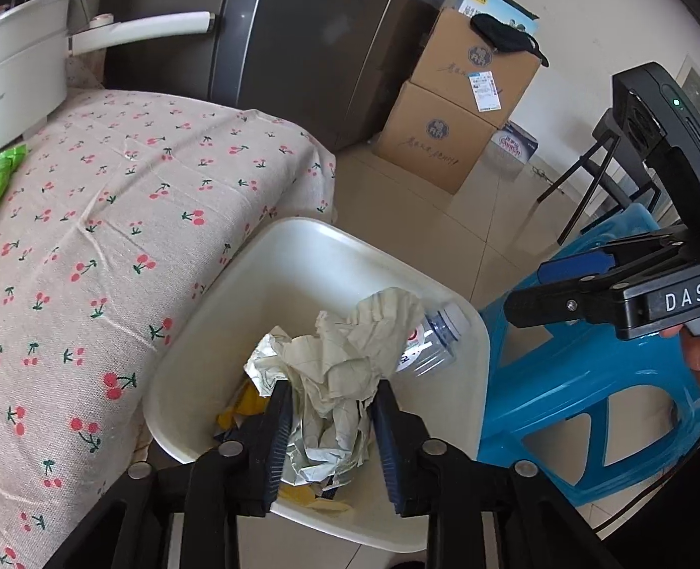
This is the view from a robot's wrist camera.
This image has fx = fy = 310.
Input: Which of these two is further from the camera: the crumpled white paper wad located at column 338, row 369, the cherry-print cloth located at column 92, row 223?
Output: cherry-print cloth
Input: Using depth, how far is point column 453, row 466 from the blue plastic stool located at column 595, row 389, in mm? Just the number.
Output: 329
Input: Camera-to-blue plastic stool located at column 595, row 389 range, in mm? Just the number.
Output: 257
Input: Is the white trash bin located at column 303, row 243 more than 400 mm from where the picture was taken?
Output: No.
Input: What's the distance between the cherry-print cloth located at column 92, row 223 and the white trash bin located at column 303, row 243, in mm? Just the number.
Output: 178
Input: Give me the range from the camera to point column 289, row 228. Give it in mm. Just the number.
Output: 259
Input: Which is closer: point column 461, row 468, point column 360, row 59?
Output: point column 461, row 468
